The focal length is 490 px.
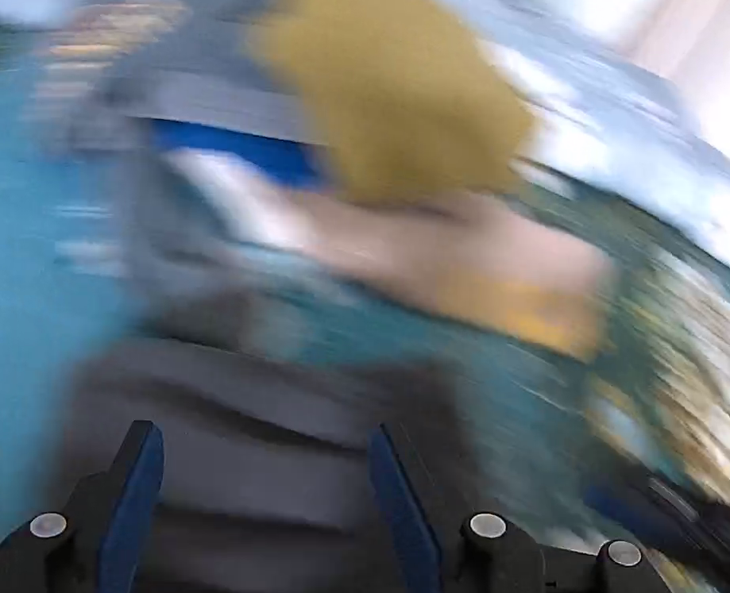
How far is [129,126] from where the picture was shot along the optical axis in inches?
12.41

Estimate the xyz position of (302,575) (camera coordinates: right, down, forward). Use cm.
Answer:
(-2.8, 15.5, 23.8)

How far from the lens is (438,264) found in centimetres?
38.7

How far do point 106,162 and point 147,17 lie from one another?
0.410 ft

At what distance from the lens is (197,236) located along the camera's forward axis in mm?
318

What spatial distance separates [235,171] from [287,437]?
0.21 m

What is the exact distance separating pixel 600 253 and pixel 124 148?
0.52 m

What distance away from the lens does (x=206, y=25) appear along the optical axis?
1.061 ft

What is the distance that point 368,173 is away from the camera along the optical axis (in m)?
0.39

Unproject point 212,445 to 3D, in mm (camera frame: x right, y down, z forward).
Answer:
(-84, 85, 256)

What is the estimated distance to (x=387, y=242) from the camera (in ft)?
1.23

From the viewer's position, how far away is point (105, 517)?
2.76 inches

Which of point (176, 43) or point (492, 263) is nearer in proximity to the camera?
point (176, 43)

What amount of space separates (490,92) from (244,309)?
40.1 cm

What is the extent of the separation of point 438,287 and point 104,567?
0.34 meters

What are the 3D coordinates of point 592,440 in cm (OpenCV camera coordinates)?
(20.5, 12.2, 38.4)

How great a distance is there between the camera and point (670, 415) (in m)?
0.45

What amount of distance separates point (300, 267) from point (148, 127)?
6.37 inches

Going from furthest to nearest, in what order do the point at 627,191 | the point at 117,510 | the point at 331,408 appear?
the point at 627,191 → the point at 331,408 → the point at 117,510

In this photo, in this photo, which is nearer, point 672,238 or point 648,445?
point 648,445

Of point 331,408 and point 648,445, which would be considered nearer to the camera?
point 331,408

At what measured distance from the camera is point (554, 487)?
0.34 m

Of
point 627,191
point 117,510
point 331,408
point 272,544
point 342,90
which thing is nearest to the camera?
point 117,510
